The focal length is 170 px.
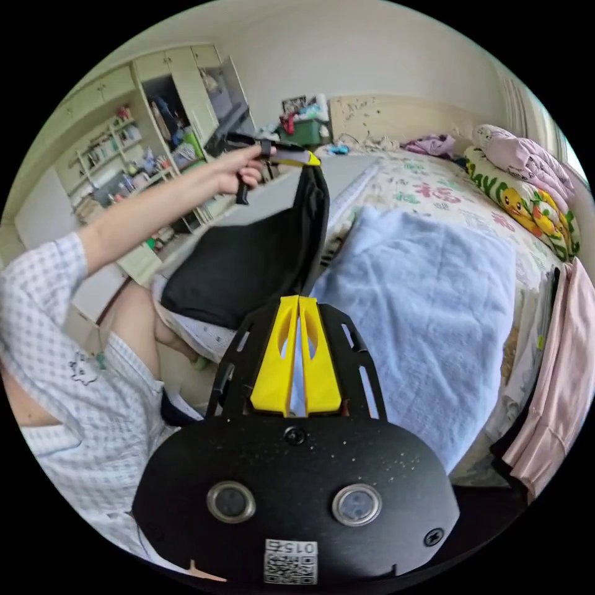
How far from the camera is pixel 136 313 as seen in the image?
59.5 centimetres

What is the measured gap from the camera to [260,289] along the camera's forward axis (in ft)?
1.608

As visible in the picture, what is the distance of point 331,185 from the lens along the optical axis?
937 mm

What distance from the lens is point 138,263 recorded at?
227.5 cm

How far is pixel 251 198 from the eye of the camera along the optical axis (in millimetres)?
1062

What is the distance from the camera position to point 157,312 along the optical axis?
0.690 meters

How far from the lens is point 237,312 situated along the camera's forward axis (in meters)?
0.463

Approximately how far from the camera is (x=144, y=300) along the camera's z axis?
65.3cm

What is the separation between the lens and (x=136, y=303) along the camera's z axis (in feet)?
2.018
